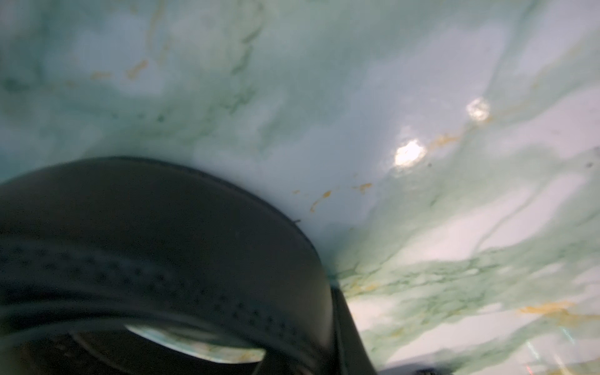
Tell me the distance between the camera and the spot at column 513, row 120.
From the lens, the spot at column 513, row 120 is about 5.5 cm away.
Give the depth of the spot at column 502, row 233 relative to the camera.
The spot at column 502, row 233 appears at a camera distance of 7.5 cm.
The spot at column 391, row 302: how much farther than the spot at column 311, row 206?
The spot at column 391, row 302 is farther from the camera than the spot at column 311, row 206 by 2.7 cm.
Is the spot at column 544, row 267 more than 5 cm from where the picture was taken? Return a boolean.
True
Give me the range from the camera to the spot at column 321, row 278.
The spot at column 321, row 278 has a depth from the camera of 7.6 cm.
